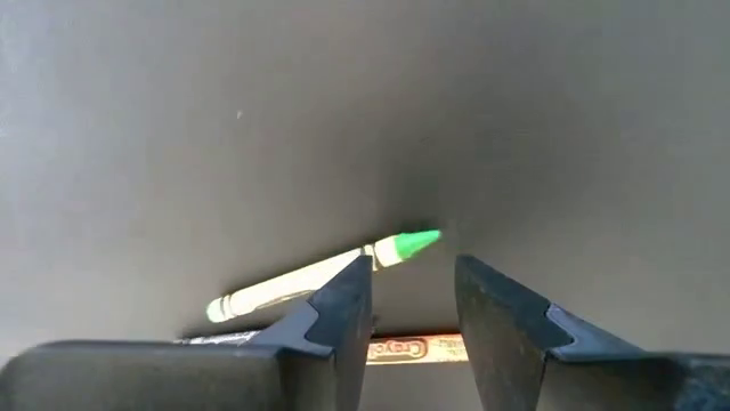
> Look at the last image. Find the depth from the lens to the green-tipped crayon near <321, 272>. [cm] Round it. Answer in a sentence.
The camera's distance to the green-tipped crayon near <321, 272> comes out to 13 centimetres.
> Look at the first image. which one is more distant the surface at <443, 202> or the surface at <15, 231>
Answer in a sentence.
Between the surface at <443, 202> and the surface at <15, 231>, the one lying at greater depth is the surface at <15, 231>.
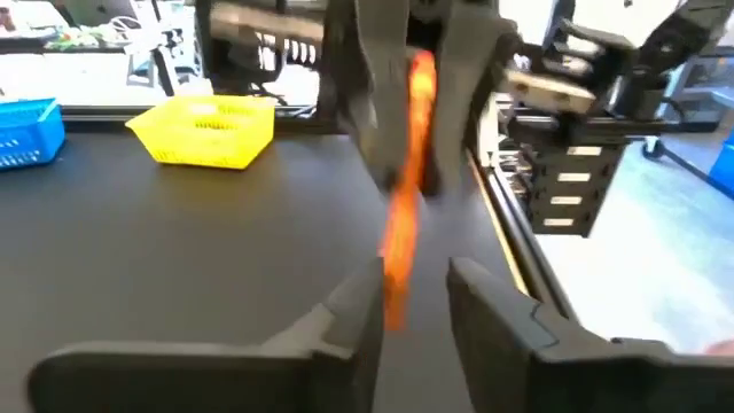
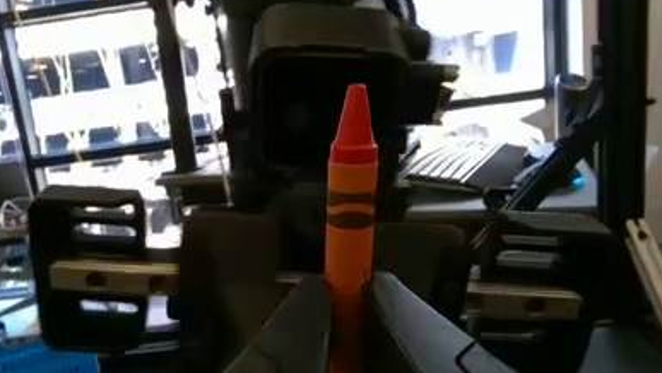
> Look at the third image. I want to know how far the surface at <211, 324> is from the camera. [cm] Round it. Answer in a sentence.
As far as I can tell, the surface at <211, 324> is 16 centimetres from the camera.
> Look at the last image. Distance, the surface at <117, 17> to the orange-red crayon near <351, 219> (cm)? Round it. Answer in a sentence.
Measured in 3D, the distance from the surface at <117, 17> to the orange-red crayon near <351, 219> is 317 centimetres.
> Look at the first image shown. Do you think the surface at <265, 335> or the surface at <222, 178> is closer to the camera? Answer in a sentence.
Of the surface at <265, 335> and the surface at <222, 178>, the shallower in depth is the surface at <265, 335>.
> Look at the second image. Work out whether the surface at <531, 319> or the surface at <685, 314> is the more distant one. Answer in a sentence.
Measured from the camera, the farther of the surface at <531, 319> and the surface at <685, 314> is the surface at <685, 314>.
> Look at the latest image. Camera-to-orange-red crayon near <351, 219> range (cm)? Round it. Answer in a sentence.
Seen from the camera, the orange-red crayon near <351, 219> lies at a depth of 9 centimetres.
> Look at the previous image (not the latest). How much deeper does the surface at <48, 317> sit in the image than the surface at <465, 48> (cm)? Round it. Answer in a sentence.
The surface at <48, 317> is farther from the camera than the surface at <465, 48> by 15 centimetres.
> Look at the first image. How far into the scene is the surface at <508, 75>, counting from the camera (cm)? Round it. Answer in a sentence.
The scene depth at the surface at <508, 75> is 9 centimetres.
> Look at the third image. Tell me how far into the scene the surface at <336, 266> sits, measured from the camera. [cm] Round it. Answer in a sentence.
The estimated depth of the surface at <336, 266> from the camera is 10 centimetres.
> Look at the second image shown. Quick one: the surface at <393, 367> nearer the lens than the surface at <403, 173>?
No.
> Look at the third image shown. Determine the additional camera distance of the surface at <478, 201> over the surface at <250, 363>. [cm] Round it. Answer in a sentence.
Relative to the camera, the surface at <478, 201> is deeper than the surface at <250, 363> by 87 centimetres.
